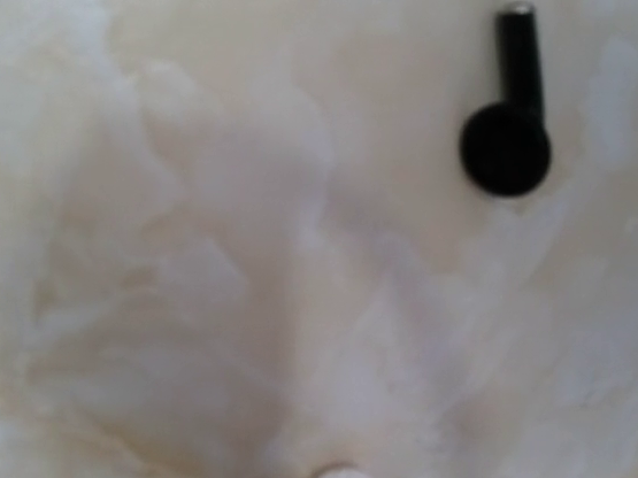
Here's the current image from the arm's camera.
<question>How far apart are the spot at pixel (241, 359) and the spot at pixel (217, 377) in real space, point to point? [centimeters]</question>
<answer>0.5</answer>
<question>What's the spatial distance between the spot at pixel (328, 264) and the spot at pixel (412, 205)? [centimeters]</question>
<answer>1.7</answer>
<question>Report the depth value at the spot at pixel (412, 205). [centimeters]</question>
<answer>9.5</answer>
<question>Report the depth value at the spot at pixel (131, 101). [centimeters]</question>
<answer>7.8</answer>
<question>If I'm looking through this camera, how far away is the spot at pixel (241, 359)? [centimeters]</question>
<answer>9.2</answer>
